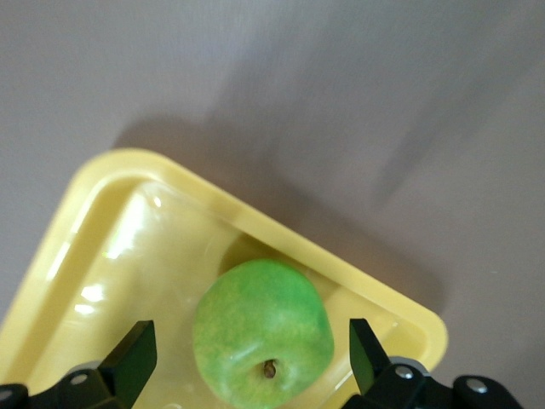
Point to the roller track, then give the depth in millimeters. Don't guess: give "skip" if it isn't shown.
skip
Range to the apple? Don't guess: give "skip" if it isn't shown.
164 millimetres.
